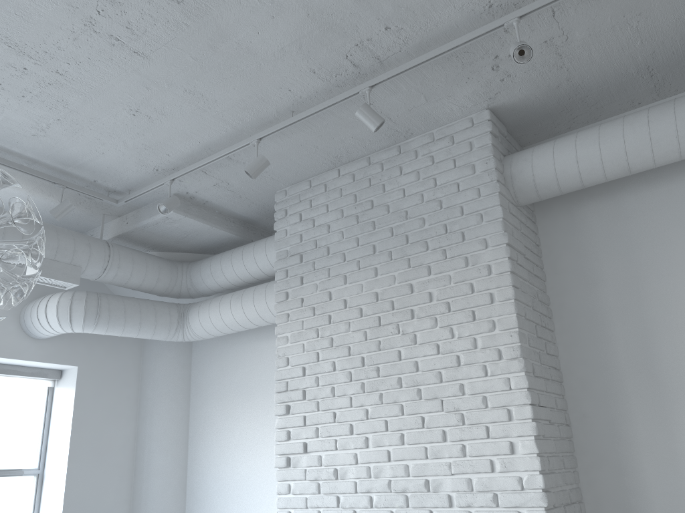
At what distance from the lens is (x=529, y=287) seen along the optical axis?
3287mm

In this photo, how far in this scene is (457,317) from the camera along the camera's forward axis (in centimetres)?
320

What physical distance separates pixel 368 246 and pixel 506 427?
135 centimetres

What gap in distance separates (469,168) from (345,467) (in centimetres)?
185

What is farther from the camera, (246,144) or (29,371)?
(29,371)

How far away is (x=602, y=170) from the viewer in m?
3.13

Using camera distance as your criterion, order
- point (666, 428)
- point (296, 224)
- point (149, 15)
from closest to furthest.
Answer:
point (149, 15) < point (666, 428) < point (296, 224)

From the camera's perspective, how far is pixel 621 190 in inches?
136

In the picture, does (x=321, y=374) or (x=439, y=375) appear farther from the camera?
(x=321, y=374)

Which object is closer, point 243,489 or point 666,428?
point 666,428

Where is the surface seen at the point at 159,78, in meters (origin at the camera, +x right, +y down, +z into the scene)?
(-0.94, -0.92, 3.05)

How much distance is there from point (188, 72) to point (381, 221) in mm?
1411

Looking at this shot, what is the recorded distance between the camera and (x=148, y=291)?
15.5 feet

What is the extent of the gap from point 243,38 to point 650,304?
8.27 feet

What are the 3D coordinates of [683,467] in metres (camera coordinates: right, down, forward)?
(1.69, 1.04, 2.93)

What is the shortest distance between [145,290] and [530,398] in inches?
122

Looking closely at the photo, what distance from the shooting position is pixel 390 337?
3.44 metres

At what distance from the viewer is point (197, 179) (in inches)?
162

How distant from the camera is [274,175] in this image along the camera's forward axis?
410 centimetres

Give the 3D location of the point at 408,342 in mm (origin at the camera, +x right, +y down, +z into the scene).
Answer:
(371, 484, 3341)

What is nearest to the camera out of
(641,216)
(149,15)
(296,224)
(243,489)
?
(149,15)

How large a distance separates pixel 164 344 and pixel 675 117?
13.9ft

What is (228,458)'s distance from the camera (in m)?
4.74
